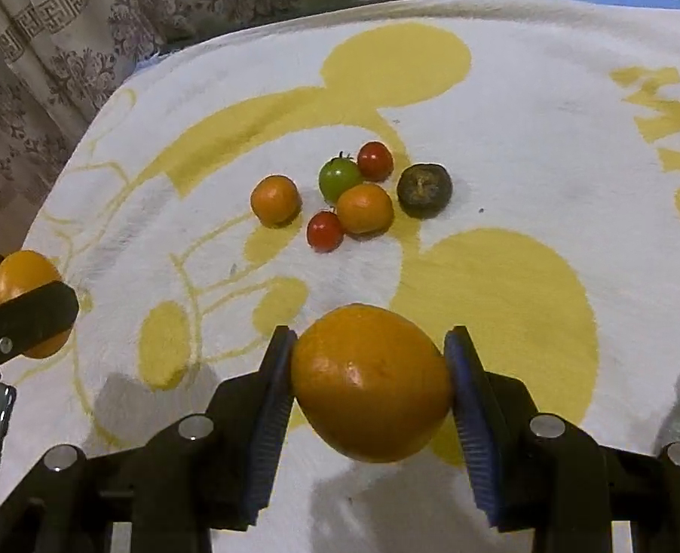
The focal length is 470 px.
Depth reading at pixel (194, 177)? A rough figure will do. Reply in plain English.
Depth: 416 mm.
the yellow-printed white towel seen at (524, 123) or pixel (110, 16) nearer to camera
Reply in plain English.
Should be the yellow-printed white towel seen at (524, 123).
Work out whether pixel (100, 359) or pixel (669, 171) is the more distant one. Reply in plain English.
That would be pixel (100, 359).
What's the camera-distance offset of pixel (41, 109) beyond pixel (432, 33)? A rough figure will do. Reply in plain English.
297 mm, approximately.
I want to know how far the yellow-printed white towel seen at (524, 123) is from pixel (110, 16). A rough figure will do. Reply in plain English.
About 603 mm.
Checking: how far is pixel (315, 349) from my camera right now? A rough figure will do. Reply in plain English.
Looks like 106 mm.
Measure how far pixel (432, 33) and pixel (194, 177) are from each other. A rough figure will do. Reply in plain English.
My estimate is 279 mm.
what's the real distance pixel (315, 349) to pixel (41, 109)
A rough figure will do. Reply in plain English.
Around 899 mm.
